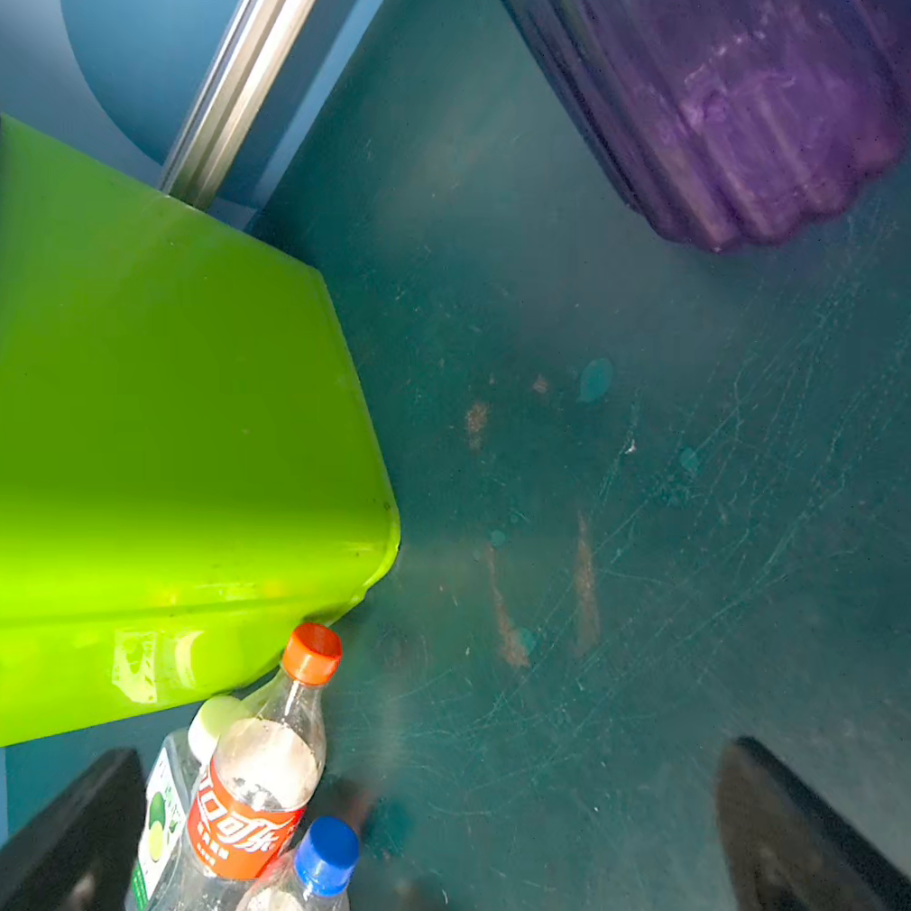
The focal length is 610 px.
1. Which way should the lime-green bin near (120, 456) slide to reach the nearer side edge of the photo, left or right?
Left.
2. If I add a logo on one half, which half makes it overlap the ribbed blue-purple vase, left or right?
Right.
